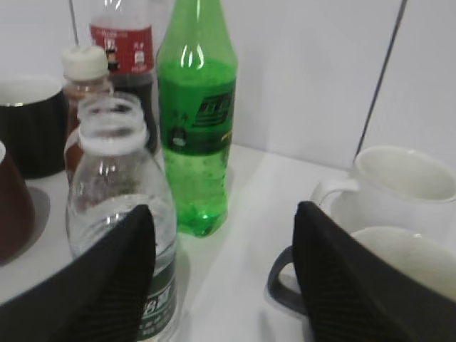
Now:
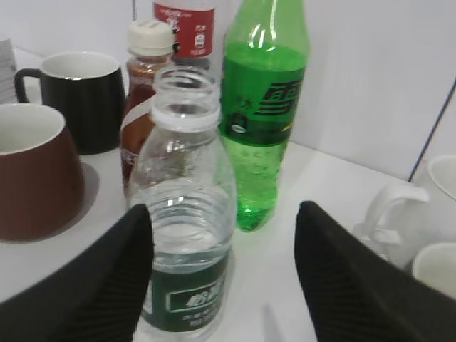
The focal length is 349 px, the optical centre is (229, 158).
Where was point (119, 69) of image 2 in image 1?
[61, 91]
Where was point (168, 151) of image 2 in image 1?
[100, 174]
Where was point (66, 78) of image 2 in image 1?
[8, 105]
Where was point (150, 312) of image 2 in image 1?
hidden
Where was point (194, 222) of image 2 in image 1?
hidden
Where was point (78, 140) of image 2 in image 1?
[26, 166]
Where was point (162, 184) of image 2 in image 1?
[98, 205]
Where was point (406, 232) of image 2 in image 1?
[344, 220]
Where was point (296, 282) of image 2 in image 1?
[248, 279]
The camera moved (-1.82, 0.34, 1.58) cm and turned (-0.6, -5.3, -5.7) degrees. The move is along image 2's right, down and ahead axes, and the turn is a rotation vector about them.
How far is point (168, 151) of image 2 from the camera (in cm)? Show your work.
Match in image 1: (100, 174)
Lens distortion: small
Without the rotation = (100, 174) rotated by (0.6, 5.3, 5.7) degrees = (135, 159)
Disparity in x = 135 − 168 = -33 px
Pixels from centre = 135 − 229 = -94 px
Depth = (focal length × move right − pixels from centre × move ahead) ÷ disparity = (349 × (-1.82) − (-94) × 1.58) ÷ (-33) = (-635.18 − (-148.52)) ÷ (-33) = -486.66 ÷ (-33) = 14.7 cm
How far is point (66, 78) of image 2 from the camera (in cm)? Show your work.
Match in image 1: (8, 105)
Lens distortion: small
Without the rotation = (8, 105) rotated by (0.6, 5.3, 5.7) degrees = (57, 85)
Disparity in x = 57 − 66 = -9 px, too small to triangulate
Depth ≈ 34.1 cm
